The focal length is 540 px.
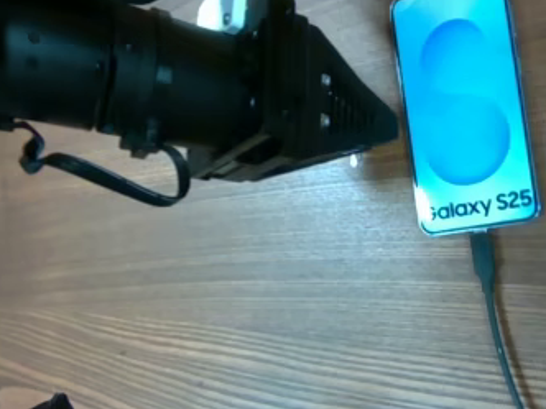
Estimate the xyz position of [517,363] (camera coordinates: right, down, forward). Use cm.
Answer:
(13.7, 8.9, 28.2)

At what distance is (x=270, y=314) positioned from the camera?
0.396 metres

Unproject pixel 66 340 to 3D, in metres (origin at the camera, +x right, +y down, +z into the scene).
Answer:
(-0.213, 0.143, 0.575)

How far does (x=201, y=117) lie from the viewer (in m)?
0.239

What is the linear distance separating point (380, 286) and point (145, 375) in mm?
260

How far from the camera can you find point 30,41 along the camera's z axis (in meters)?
0.207

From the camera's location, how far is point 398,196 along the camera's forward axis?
332mm

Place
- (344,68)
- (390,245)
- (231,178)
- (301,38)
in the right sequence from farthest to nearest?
(390,245)
(231,178)
(344,68)
(301,38)

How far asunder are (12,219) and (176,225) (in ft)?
0.937

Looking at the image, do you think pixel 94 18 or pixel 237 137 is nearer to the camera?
pixel 94 18

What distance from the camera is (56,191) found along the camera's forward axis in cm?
58.9

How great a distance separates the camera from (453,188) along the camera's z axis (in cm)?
30.1

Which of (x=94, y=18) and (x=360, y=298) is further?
(x=360, y=298)

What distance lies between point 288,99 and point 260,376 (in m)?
0.246

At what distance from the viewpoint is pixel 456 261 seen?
0.306 metres

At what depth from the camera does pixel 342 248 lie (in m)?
0.358

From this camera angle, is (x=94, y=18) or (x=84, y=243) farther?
(x=84, y=243)

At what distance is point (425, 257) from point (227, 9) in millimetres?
179

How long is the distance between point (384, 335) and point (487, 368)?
0.069 m

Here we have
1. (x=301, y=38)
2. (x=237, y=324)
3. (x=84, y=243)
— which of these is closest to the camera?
(x=301, y=38)

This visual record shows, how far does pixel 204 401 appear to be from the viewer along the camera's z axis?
0.441 m

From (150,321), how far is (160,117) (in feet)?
0.971

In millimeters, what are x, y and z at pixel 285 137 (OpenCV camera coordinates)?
(6, -29, 234)
